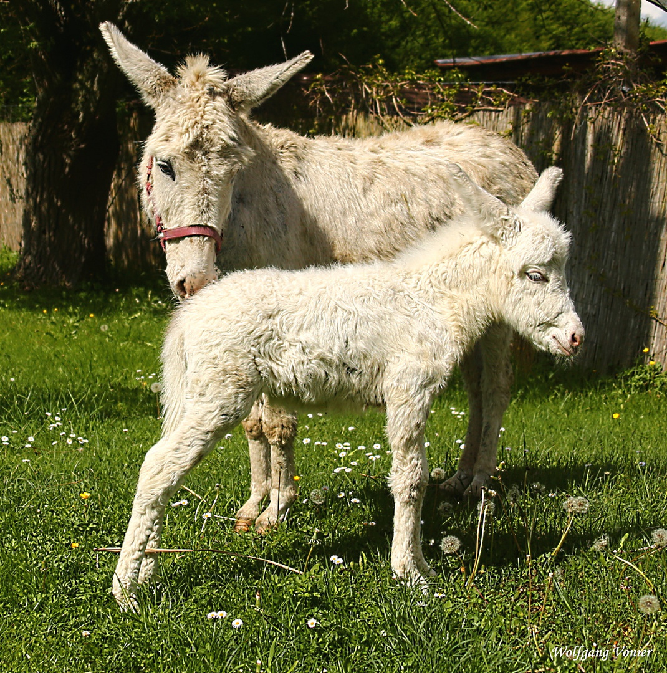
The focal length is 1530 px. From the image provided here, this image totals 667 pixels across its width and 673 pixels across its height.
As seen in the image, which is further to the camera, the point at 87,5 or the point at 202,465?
the point at 87,5

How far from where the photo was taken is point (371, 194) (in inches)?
386

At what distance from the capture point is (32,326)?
18391 millimetres

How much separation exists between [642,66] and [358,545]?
17643 mm

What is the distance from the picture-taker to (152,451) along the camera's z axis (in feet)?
21.2

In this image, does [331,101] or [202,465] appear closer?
[202,465]

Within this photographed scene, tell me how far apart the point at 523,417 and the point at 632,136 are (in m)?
3.85

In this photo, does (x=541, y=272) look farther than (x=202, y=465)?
No

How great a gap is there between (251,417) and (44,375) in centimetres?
570

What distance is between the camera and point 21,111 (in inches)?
1177

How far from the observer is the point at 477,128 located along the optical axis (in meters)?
11.8

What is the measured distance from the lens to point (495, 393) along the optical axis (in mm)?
10055

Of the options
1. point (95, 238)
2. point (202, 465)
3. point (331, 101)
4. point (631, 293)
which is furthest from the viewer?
point (95, 238)

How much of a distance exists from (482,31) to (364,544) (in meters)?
38.3

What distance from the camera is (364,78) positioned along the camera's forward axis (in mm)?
19000

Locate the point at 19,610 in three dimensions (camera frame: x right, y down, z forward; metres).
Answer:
(-1.33, 1.16, 6.46)

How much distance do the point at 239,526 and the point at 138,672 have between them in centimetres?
271

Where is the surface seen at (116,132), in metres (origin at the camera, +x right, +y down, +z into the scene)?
(-3.16, -2.97, 22.23)

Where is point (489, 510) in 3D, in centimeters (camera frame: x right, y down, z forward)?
(78, 87, 767)

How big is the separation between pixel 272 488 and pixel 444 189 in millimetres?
2696

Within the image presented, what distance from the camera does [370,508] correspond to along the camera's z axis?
8.69 m

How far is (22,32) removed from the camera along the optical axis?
2147cm

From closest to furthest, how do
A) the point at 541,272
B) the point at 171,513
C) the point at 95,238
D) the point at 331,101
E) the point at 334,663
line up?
the point at 334,663
the point at 541,272
the point at 171,513
the point at 331,101
the point at 95,238
